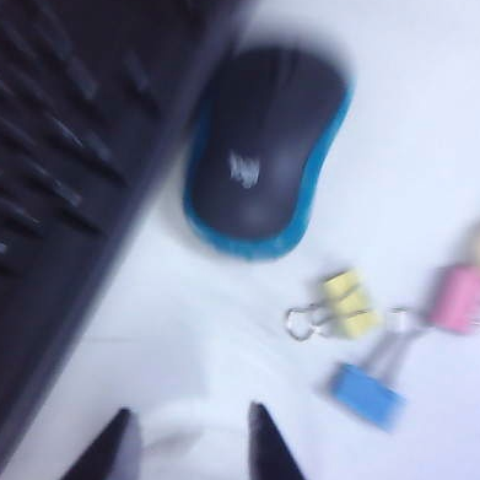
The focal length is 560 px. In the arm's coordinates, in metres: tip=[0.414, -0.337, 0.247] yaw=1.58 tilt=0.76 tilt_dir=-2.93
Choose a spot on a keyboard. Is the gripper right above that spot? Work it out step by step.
Keyboard: pixel (65, 28)
Spot straight below the gripper: (292, 370)
Offset right in the image: about -0.092 m
Offset up in the image: about 0.140 m
Image right, in the arm's axes = (cos(yaw), sin(yaw)) = (cos(1.58), sin(1.58)) = (-0.009, 1.000)
Image up, in the arm's axes = (-sin(yaw), cos(yaw)) = (-1.000, -0.009)
Move = offset right * image right + offset up * image up = -0.092 * (-0.009, 1.000) + 0.140 * (-1.000, -0.009) = (-0.139, -0.093) m
New position = tip + move = (0.414, -0.337) + (-0.139, -0.093) = (0.275, -0.430) m
Distance to move = sqrt((-0.139)^2 + (-0.093)^2) = 0.167 m
Lined up (within 0.02 m)? 0.167 >= 0.02, so no
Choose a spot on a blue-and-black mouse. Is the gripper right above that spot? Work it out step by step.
Blue-and-black mouse: pixel (276, 102)
Spot straight below the gripper: (292, 370)
Offset right in the image: about -0.001 m
Offset up in the image: about 0.103 m
Image right, in the arm's axes = (cos(yaw), sin(yaw)) = (cos(1.58), sin(1.58)) = (-0.009, 1.000)
Image up, in the arm's axes = (-sin(yaw), cos(yaw)) = (-1.000, -0.009)
Move = offset right * image right + offset up * image up = -0.001 * (-0.009, 1.000) + 0.103 * (-1.000, -0.009) = (-0.103, -0.002) m
New position = tip + move = (0.414, -0.337) + (-0.103, -0.002) = (0.311, -0.339) m
Distance to move = sqrt((-0.103)^2 + (-0.002)^2) = 0.103 m
Lined up (within 0.02 m)? 0.103 >= 0.02, so no
